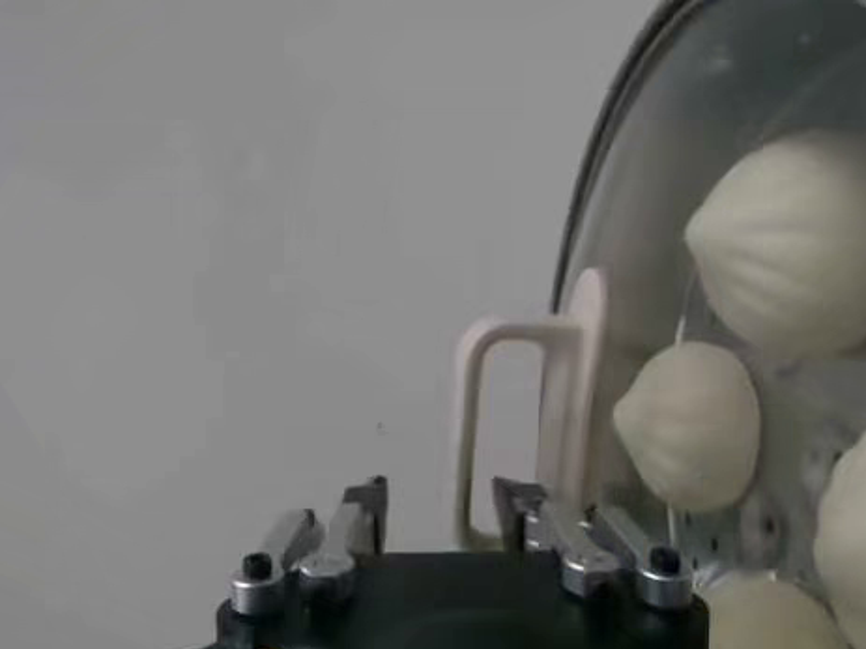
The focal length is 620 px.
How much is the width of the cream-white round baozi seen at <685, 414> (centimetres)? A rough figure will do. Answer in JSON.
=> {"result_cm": 6}
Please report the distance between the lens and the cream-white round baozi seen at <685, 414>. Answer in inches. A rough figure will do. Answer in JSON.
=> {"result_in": 10}
